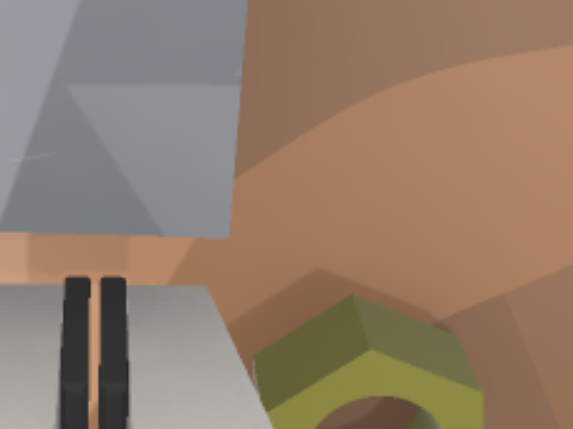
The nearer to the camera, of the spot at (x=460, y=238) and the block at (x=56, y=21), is the block at (x=56, y=21).
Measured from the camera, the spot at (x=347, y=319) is 5.3 inches away.
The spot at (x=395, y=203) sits 5.3 inches from the camera.
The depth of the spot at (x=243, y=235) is 5.3 inches.
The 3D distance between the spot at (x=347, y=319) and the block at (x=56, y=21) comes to 1.9 inches.
